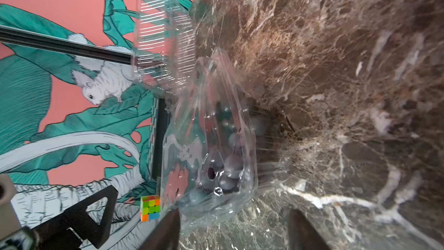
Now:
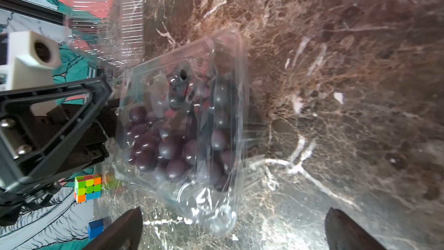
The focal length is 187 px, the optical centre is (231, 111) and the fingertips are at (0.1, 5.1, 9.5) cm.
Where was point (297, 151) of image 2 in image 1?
[388, 189]
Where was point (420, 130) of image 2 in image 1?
out of view
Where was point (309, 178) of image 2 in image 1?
[417, 234]
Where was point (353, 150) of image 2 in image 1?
out of view
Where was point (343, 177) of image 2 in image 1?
out of view
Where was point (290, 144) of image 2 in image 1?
[375, 178]
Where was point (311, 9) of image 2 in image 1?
out of view
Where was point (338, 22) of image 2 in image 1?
out of view
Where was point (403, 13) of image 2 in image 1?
out of view
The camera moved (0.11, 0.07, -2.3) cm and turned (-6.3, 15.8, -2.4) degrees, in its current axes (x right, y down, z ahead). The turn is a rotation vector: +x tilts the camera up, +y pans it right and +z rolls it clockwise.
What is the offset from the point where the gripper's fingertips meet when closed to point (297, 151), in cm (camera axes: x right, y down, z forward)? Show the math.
Match in image 1: (388, 189)
Lens distortion: small, but non-square pixels can throw off triangulation
Depth by eye ≈ 15.4 cm
Right of the camera ≈ 5.5 cm
Down from the camera ≈ 3.0 cm
Offset = (right, down, depth) - fingertips = (5.5, 3.0, 15.4) - (0.1, 5.1, 9.5) = (5.4, -2.1, 5.9) cm
If I closed now, would that point be between the fingertips? no
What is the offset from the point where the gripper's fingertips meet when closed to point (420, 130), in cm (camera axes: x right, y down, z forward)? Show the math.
Match in image 1: out of view, so can't triangulate
Depth by eye ≈ 10.6 cm
Right of the camera = (x - centre x) · depth / focal length = (420 - 231) · 10.6 / 187 = 10.7 cm
Down from the camera = (y - centre y) · depth / focal length = (130 - 111) · 10.6 / 187 = 1.1 cm
Offset = (right, down, depth) - fingertips = (10.7, 1.1, 10.6) - (0.1, 5.1, 9.5) = (10.6, -4.0, 1.1) cm
If I closed now, would that point be between the fingertips? no
